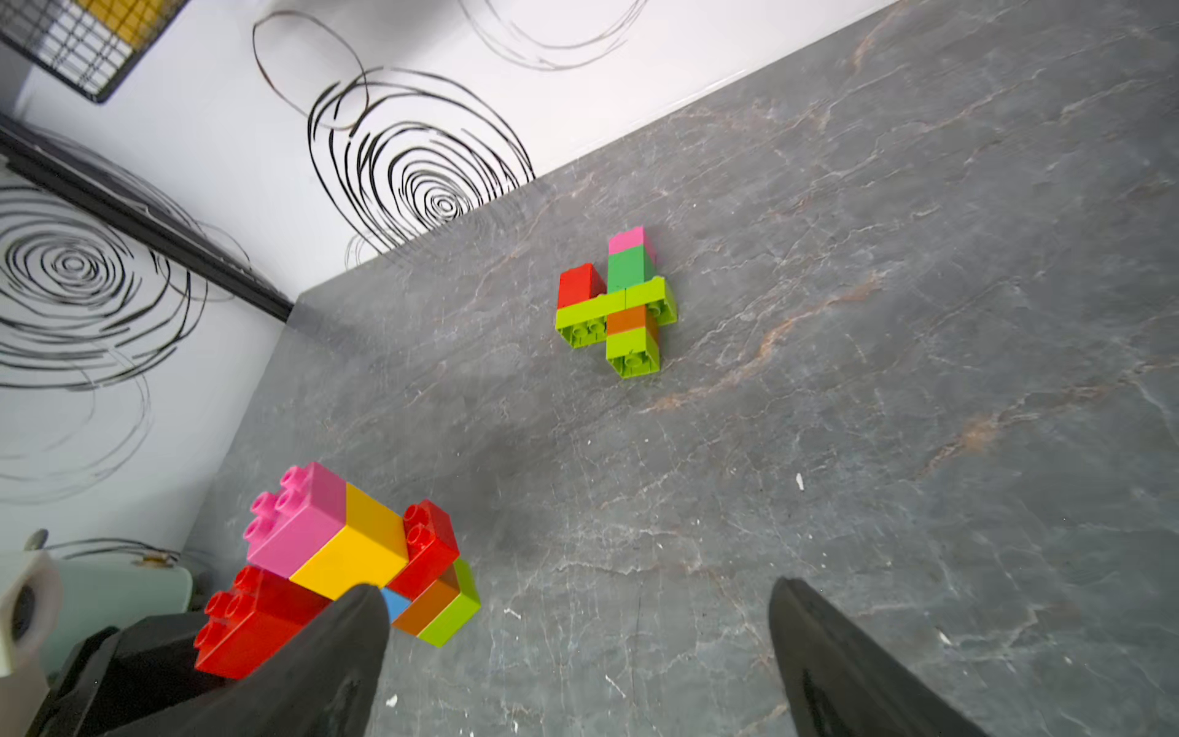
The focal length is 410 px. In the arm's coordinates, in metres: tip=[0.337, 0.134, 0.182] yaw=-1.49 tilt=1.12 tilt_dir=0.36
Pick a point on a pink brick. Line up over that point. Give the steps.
Pink brick: at (300, 518)
Going straight down, the gripper lands at: (741, 636)
Error right in the image ≈ -0.134 m
Error up in the image ≈ 0.035 m
Image right, in the arm's axes = (cos(yaw), sin(yaw)) = (cos(-1.49), sin(-1.49)) = (0.081, -0.997)
Image up, in the arm's axes = (-sin(yaw), cos(yaw)) = (0.997, 0.081)
Move = error right × image right + error up × image up = -0.134 × (0.081, -0.997) + 0.035 × (0.997, 0.081) = (0.024, 0.136) m
New position = tip + move = (0.337, 0.134) + (0.024, 0.136) = (0.361, 0.270) m
Distance to move = √(0.024² + 0.136²) = 0.138 m
Lined up already (within 0.02 m)? 0.138 ≥ 0.02, so no
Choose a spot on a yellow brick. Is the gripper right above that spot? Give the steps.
Yellow brick: at (362, 556)
Going straight down, the gripper lands at: (741, 636)
Error right in the image ≈ -0.132 m
Error up in the image ≈ 0.026 m
Image right, in the arm's axes = (cos(yaw), sin(yaw)) = (cos(-1.49), sin(-1.49)) = (0.081, -0.997)
Image up, in the arm's axes = (-sin(yaw), cos(yaw)) = (0.997, 0.081)
Move = error right × image right + error up × image up = -0.132 × (0.081, -0.997) + 0.026 × (0.997, 0.081) = (0.015, 0.134) m
New position = tip + move = (0.337, 0.134) + (0.015, 0.134) = (0.352, 0.268) m
Distance to move = √(0.015² + 0.134²) = 0.135 m
Lined up (within 0.02 m)? 0.135 ≥ 0.02, so no
